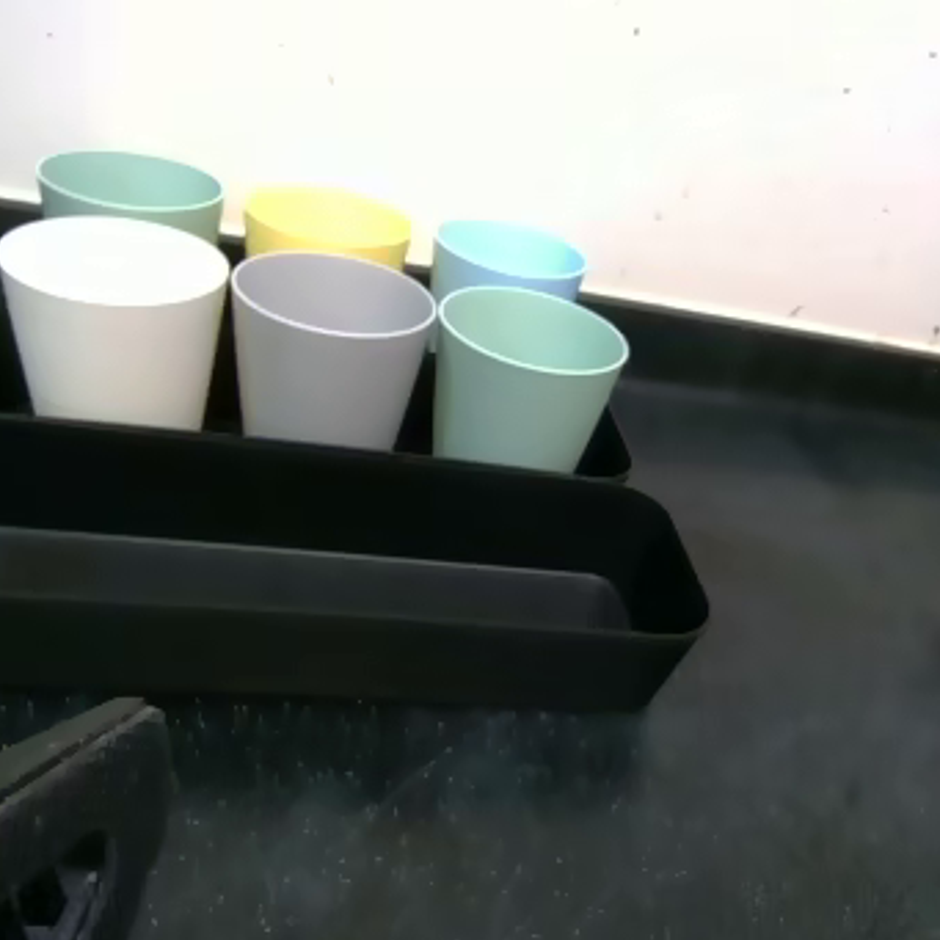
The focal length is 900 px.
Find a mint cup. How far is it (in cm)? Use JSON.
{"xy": [525, 414], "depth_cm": 33.7}
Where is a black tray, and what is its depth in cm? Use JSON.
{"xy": [73, 555], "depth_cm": 31.3}
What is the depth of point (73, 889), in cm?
8.1
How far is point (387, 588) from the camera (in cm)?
33.8
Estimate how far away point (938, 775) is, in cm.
32.6
